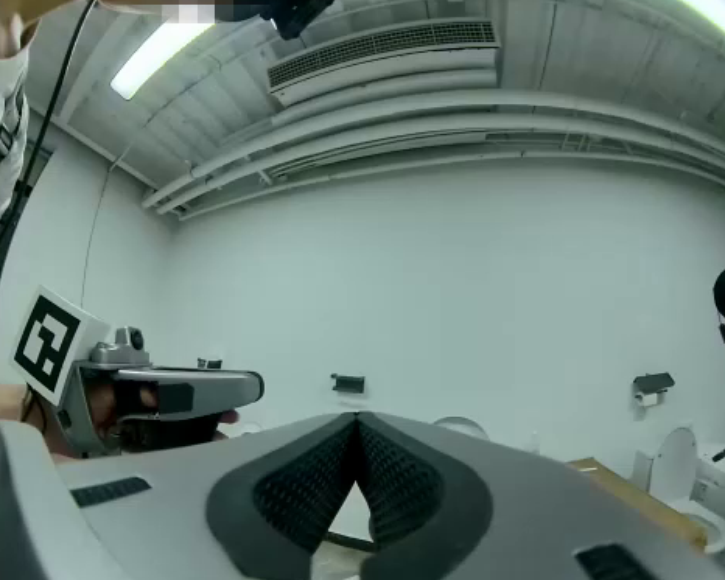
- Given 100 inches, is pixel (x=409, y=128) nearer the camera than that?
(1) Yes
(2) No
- (1)
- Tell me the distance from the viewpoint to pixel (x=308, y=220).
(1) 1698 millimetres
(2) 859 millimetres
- (1)
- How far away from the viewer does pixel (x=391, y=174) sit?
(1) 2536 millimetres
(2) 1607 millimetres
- (2)
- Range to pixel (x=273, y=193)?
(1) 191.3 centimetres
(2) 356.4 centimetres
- (1)
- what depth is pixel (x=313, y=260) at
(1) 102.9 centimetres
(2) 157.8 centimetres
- (2)
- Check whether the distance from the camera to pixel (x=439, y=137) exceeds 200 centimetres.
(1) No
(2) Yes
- (1)
